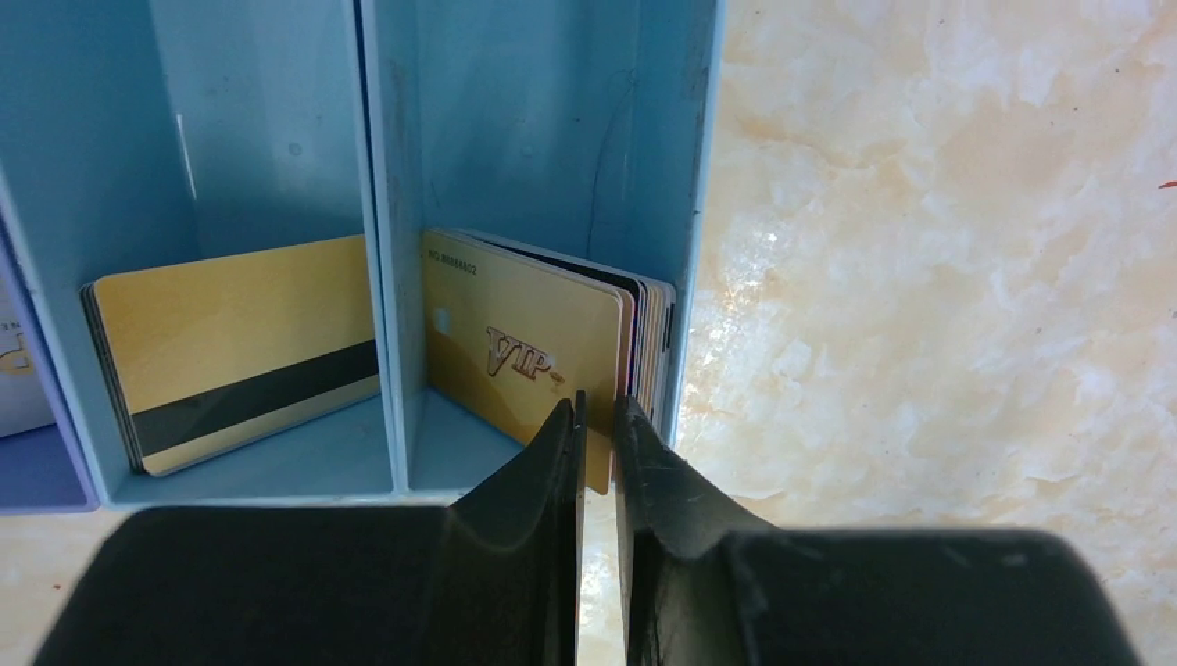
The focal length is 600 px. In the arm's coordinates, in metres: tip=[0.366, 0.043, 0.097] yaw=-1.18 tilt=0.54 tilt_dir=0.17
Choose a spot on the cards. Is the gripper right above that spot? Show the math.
Cards: pixel (646, 347)
Where the gripper would land: (597, 407)
Gap right in the image ≈ 0.011 m
Gap up in the image ≈ 0.015 m
Image right, in the arm's axes = (cos(yaw), sin(yaw)) = (cos(-1.18), sin(-1.18)) = (0.381, -0.925)
Image up, in the arm's axes = (-sin(yaw), cos(yaw)) = (0.925, 0.381)
Move = gap right × image right + gap up × image up = 0.011 × (0.381, -0.925) + 0.015 × (0.925, 0.381) = (0.018, -0.004) m
New position = tip + move = (0.366, 0.043) + (0.018, -0.004) = (0.384, 0.039) m
Distance to move = √(0.018² + (-0.004)²) = 0.018 m
Lined up (within 0.02 m)? 0.018 < 0.02, so yes
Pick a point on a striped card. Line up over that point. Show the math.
Striped card: pixel (236, 361)
Where the gripper would land: (597, 407)
Gap right in the image ≈ -0.098 m
Gap up in the image ≈ 0.005 m
Image right, in the arm's axes = (cos(yaw), sin(yaw)) = (cos(-1.18), sin(-1.18)) = (0.381, -0.925)
Image up, in the arm's axes = (-sin(yaw), cos(yaw)) = (0.925, 0.381)
Move = gap right × image right + gap up × image up = -0.098 × (0.381, -0.925) + 0.005 × (0.925, 0.381) = (-0.033, 0.093) m
New position = tip + move = (0.366, 0.043) + (-0.033, 0.093) = (0.333, 0.136) m
Distance to move = √((-0.033)² + 0.093²) = 0.099 m
Lined up already (within 0.02 m)? 0.099 ≥ 0.02, so no
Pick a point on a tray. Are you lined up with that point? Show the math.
Tray: pixel (396, 208)
Where the gripper would land: (597, 407)
Gap right in the image ≈ -0.047 m
Gap up in the image ≈ 0.048 m
Image right, in the arm's axes = (cos(yaw), sin(yaw)) = (cos(-1.18), sin(-1.18)) = (0.381, -0.925)
Image up, in the arm's axes = (-sin(yaw), cos(yaw)) = (0.925, 0.381)
Move = gap right × image right + gap up × image up = -0.047 × (0.381, -0.925) + 0.048 × (0.925, 0.381) = (0.026, 0.062) m
New position = tip + move = (0.366, 0.043) + (0.026, 0.062) = (0.392, 0.105) m
Distance to move = √(0.026² + 0.062²) = 0.067 m
Lined up (within 0.02 m)? 0.067 ≥ 0.02, so no
